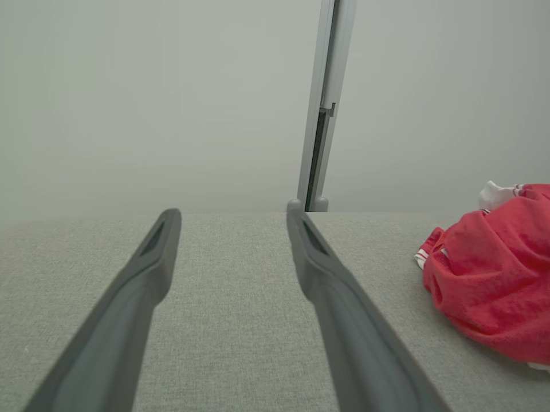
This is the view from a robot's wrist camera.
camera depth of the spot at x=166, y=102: 63.5 cm
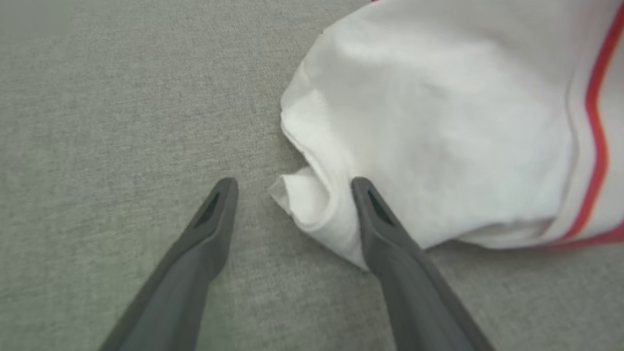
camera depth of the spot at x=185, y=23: 18.3 cm
